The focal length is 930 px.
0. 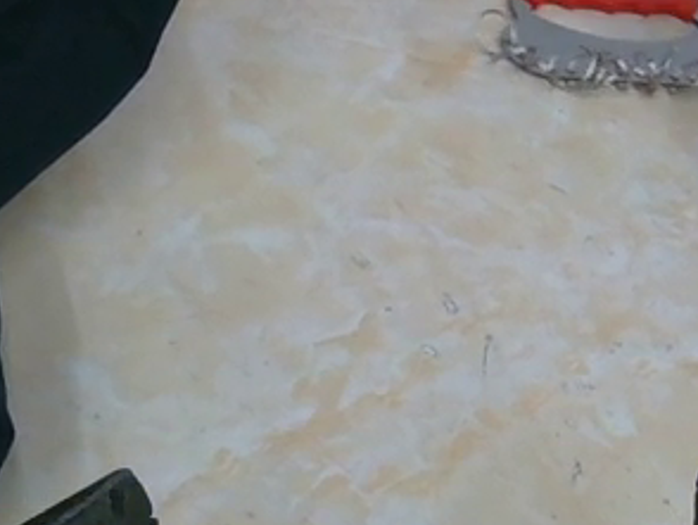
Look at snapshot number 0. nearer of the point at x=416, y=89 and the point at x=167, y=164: point at x=167, y=164
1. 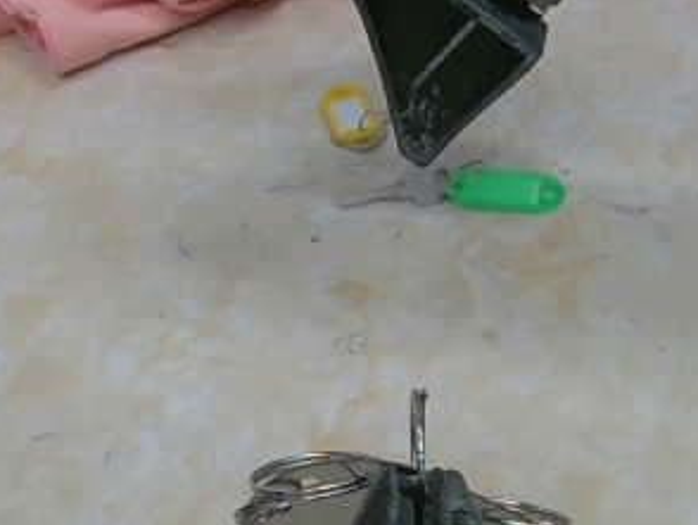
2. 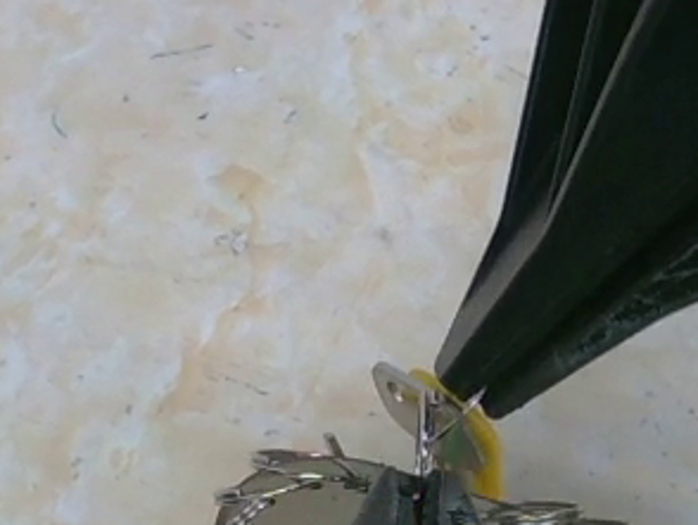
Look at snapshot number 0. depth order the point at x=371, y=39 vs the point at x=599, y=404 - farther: point at x=371, y=39
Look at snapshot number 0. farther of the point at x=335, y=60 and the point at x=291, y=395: point at x=335, y=60
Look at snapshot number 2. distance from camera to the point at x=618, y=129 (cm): 11
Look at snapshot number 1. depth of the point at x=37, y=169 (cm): 47
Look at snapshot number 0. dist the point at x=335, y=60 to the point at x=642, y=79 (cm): 16
